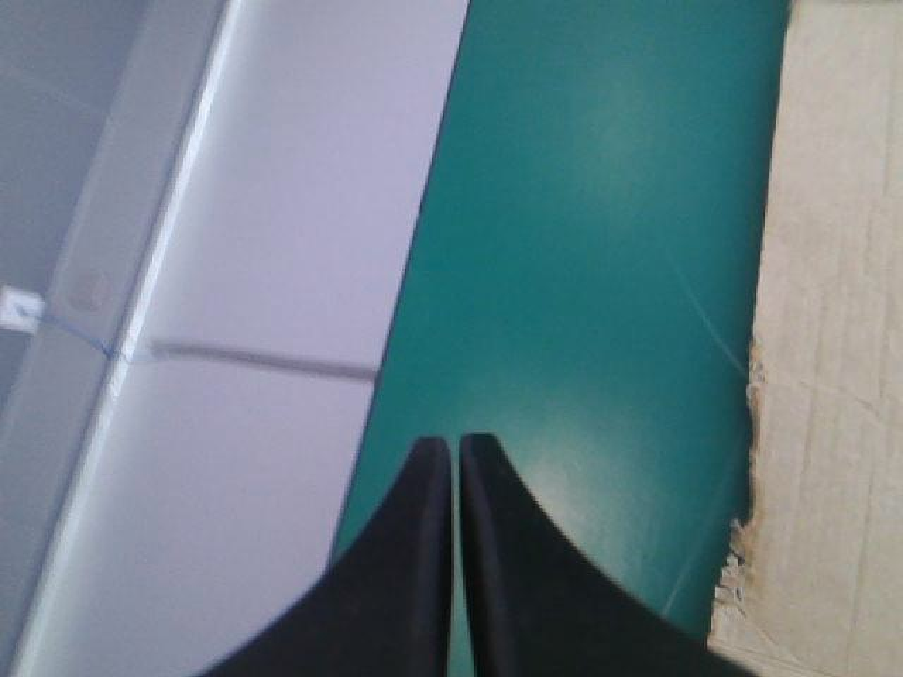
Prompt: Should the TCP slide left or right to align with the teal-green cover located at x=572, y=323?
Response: right

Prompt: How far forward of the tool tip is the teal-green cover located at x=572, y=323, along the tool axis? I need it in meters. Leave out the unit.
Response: 0.20

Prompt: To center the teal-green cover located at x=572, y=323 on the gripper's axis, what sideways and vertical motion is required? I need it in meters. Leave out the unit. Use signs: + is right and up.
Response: [0.06, -0.05]

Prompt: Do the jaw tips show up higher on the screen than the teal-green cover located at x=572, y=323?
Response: no

